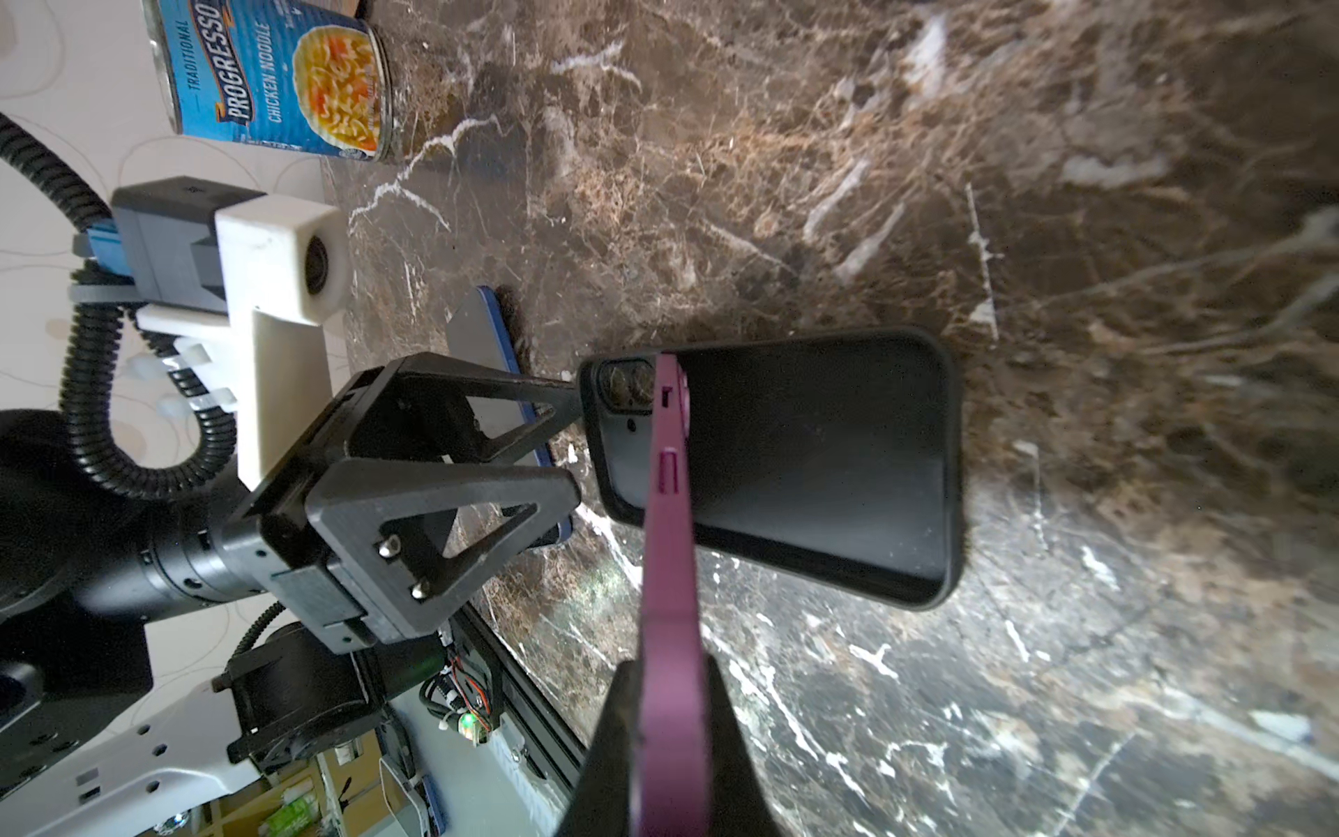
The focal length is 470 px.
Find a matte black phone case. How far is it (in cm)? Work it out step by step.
Pixel: (825, 440)
Endpoints: (765, 342), (784, 570)
Apparent span = √((784 − 765)² + (570 − 342)²) = 229 px
Real span ≈ 7.0 cm
Distance = focal length × real span / apparent span = 470 × 7.0 / 229 = 14.4 cm
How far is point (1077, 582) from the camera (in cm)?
10.9
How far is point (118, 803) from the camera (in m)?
0.274
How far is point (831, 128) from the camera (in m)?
0.129
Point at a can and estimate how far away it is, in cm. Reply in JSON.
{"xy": [272, 71], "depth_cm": 28.0}
